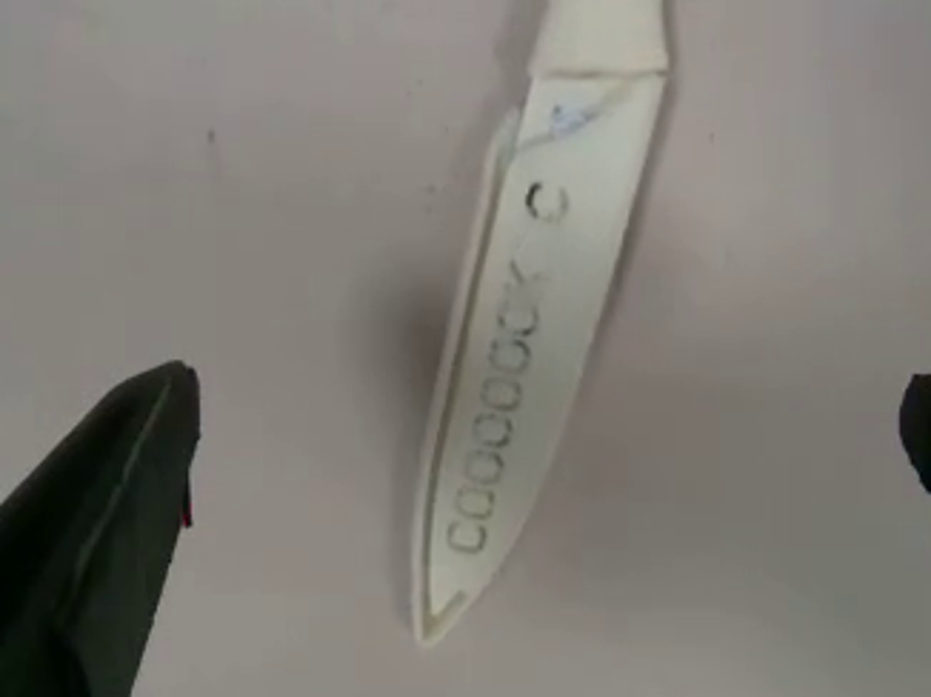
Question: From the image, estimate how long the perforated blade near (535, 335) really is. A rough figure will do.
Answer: 10cm.

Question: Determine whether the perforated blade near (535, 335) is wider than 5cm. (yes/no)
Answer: No.

